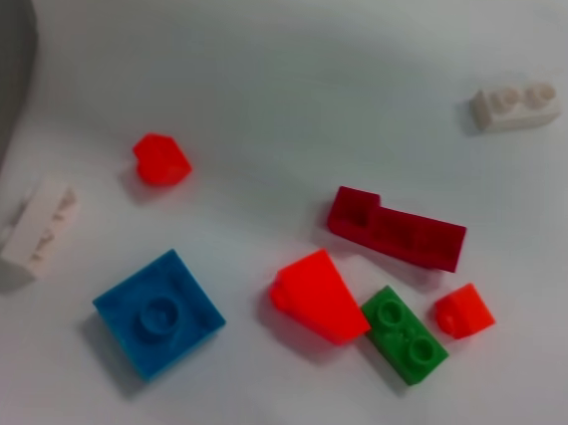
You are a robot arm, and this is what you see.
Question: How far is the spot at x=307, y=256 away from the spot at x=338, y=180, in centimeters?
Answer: About 4.2 centimeters.

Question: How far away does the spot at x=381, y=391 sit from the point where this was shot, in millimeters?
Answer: About 214 millimeters.

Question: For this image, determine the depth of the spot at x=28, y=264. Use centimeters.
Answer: About 19.9 centimeters.

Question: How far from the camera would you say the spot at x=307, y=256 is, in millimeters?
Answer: About 211 millimeters.

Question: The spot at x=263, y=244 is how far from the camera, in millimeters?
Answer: About 226 millimeters.

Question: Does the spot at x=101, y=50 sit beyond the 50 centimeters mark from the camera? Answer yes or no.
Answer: No.

